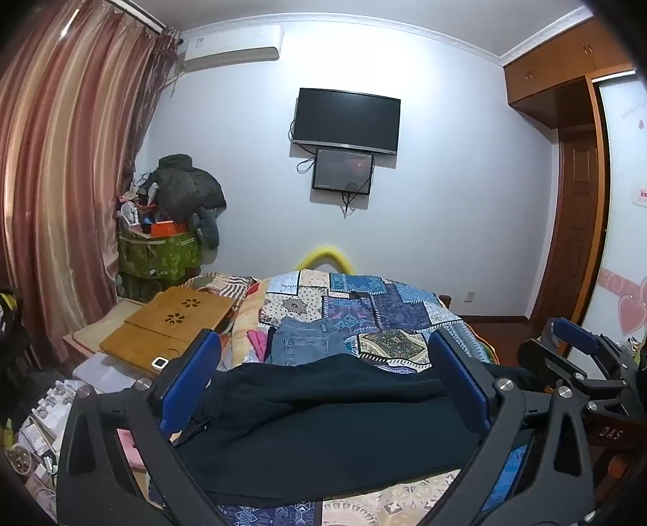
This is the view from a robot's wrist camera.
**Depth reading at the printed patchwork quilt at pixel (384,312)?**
roughly 0.93 m

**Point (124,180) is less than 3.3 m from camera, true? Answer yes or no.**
yes

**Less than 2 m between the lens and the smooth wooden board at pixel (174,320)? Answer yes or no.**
yes

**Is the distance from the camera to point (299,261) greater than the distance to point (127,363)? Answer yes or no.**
yes

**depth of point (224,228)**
roughly 1.81 m

